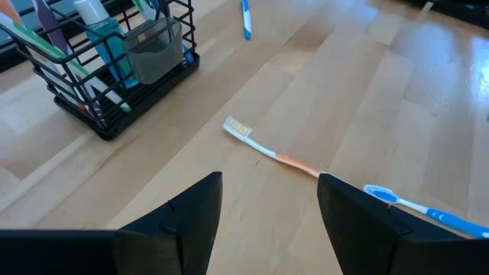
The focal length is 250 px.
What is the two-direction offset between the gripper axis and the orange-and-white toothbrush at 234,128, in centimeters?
left by 2.4 centimetres / down by 2.9 centimetres
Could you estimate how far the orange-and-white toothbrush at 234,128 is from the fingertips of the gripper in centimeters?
17.6 centimetres
